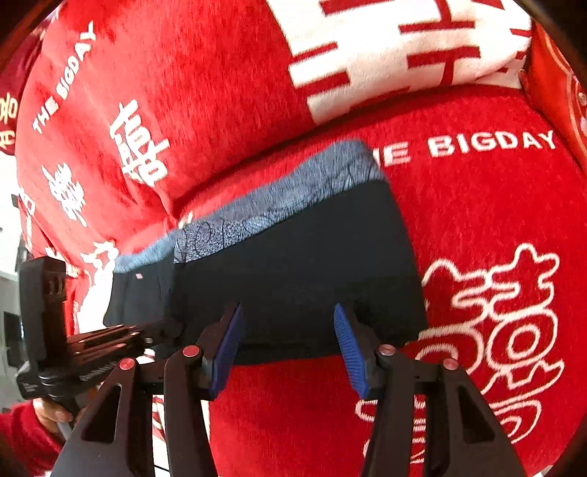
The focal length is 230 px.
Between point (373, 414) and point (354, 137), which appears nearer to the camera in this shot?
point (373, 414)

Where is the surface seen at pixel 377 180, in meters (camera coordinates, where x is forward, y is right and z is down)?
(0.183, 0.080, -0.062)

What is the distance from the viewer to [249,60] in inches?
6.72

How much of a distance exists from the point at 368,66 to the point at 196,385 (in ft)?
0.908

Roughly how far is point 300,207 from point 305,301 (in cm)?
8.9

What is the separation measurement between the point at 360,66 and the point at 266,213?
18.9 centimetres

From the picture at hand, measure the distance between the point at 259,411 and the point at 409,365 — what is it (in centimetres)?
18.1

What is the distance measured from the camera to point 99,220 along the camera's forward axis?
0.425m

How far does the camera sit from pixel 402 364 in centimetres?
6.6

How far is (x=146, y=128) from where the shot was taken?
0.784ft

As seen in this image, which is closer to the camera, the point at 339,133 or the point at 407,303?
the point at 407,303

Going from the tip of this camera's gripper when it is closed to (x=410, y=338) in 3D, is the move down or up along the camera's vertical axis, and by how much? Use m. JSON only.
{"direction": "down", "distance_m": 0.029}

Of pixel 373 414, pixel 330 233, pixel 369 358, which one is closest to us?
pixel 369 358

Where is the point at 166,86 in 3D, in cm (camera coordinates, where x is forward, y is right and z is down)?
(19.1, -15.1, -20.2)

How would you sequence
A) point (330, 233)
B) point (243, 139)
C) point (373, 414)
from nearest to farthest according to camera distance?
point (373, 414), point (330, 233), point (243, 139)

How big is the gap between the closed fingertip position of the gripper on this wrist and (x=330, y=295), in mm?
56

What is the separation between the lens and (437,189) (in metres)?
0.168

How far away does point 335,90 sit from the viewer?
189mm

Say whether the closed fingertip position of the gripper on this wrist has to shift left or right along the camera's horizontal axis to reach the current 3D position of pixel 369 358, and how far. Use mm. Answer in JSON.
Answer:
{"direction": "right", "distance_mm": 29}

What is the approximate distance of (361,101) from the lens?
0.202 meters

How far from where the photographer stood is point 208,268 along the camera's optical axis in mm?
254

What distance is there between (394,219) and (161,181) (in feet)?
1.075

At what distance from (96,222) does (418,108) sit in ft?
2.340

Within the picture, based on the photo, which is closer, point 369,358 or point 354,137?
point 369,358

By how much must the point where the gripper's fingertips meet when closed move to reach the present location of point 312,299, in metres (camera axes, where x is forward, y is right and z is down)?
(0.052, 0.019, 0.005)

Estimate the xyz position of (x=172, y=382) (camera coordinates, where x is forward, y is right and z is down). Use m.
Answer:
(0.058, -0.039, 0.044)

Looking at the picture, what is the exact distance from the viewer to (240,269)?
0.231 metres
